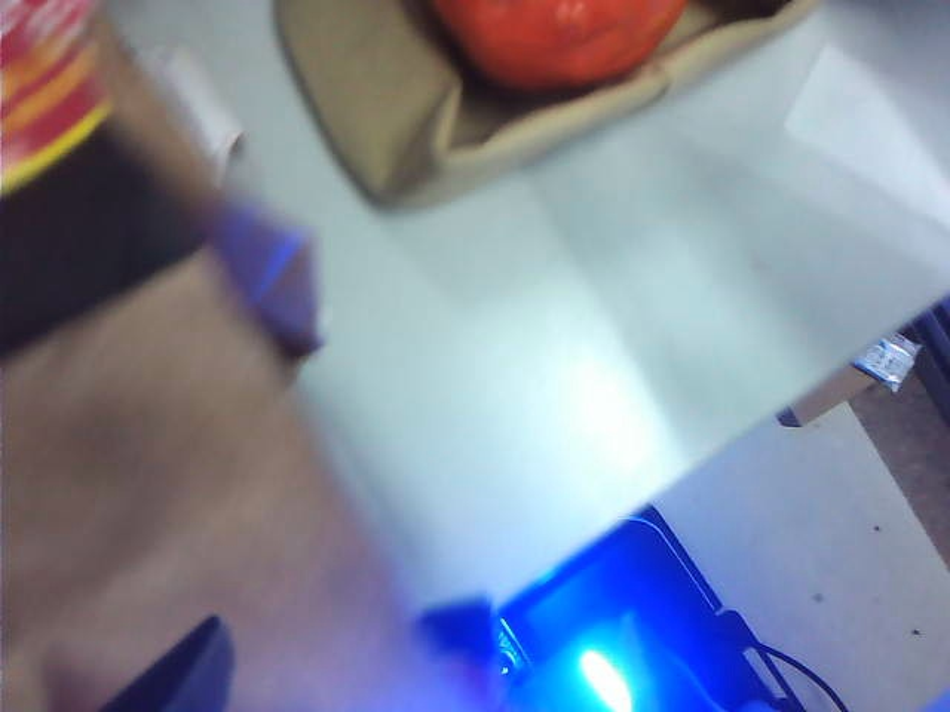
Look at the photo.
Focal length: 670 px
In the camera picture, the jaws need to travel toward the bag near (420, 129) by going up.
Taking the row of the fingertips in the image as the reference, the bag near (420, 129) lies above it.
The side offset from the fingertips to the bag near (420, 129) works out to 0.5 inches left.
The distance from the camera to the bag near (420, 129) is 8.4 inches.
